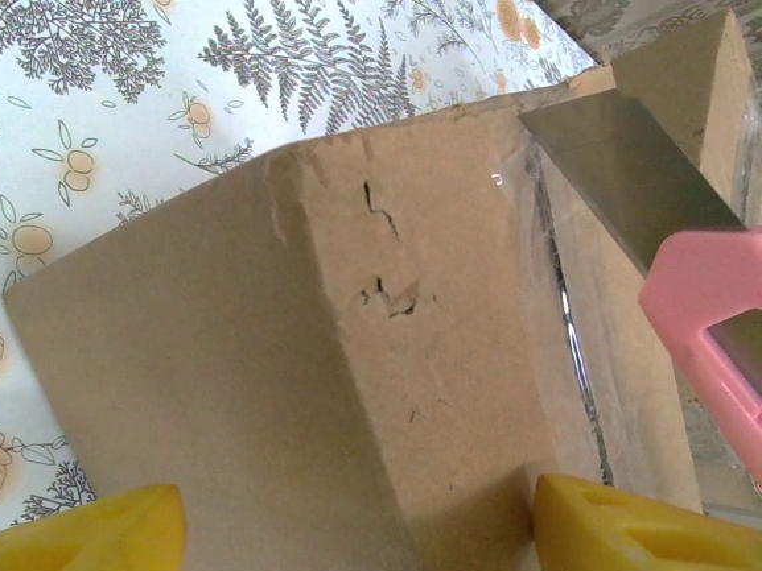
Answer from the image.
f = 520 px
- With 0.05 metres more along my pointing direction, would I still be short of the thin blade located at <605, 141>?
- no
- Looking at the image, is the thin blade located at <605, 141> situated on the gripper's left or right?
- Hmm, right.
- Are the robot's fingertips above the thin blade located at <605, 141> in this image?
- No.
